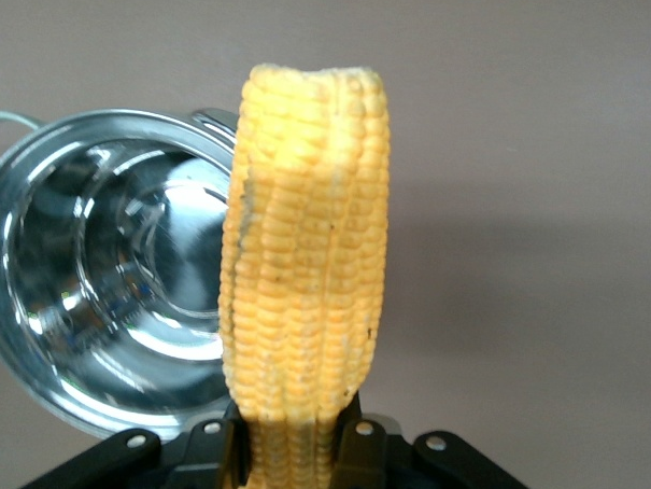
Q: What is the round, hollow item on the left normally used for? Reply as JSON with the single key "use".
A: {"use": "cooking food"}
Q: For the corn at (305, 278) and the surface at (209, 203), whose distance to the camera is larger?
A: The surface at (209, 203)
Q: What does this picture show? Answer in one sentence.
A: A black gripper holds a yellow corn cob over a plain greyish-brown surface, with a shiny metal pot beside it.
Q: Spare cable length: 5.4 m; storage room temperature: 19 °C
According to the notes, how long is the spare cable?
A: 5.4 m
